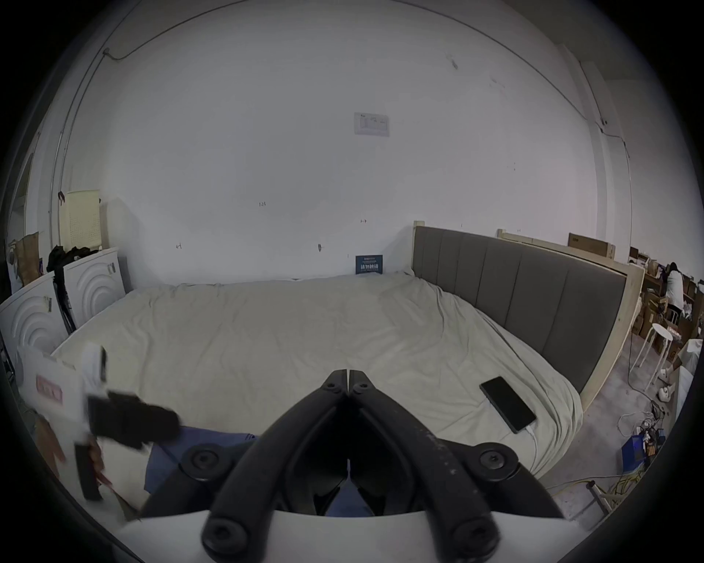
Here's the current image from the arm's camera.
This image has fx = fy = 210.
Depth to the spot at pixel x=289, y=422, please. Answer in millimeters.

I'd estimate 61 mm.

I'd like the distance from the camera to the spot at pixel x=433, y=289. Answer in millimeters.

The depth is 911 mm.

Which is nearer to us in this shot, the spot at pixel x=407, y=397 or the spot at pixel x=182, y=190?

It's the spot at pixel x=407, y=397.

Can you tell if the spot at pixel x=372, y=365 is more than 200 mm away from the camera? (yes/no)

Yes.

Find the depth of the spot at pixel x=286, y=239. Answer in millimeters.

Estimated at 1192 mm.

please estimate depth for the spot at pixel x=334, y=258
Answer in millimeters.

That's 1273 mm.

